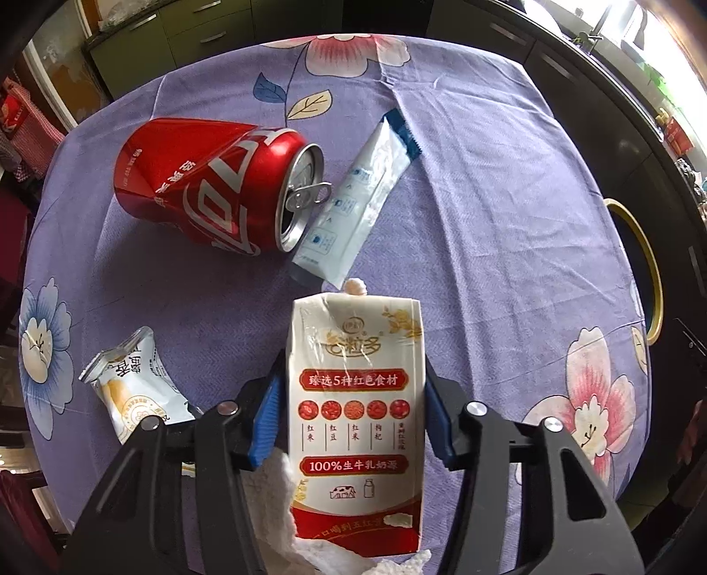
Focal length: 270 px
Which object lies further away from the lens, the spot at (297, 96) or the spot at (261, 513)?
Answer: The spot at (297, 96).
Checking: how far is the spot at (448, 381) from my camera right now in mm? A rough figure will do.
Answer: 94 millimetres.
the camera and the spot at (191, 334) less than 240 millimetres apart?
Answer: Yes.
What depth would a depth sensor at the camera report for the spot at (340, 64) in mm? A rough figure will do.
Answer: 201 millimetres.
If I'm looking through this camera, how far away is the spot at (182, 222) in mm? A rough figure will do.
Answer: 107 millimetres.
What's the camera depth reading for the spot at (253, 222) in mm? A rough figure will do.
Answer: 99 millimetres.
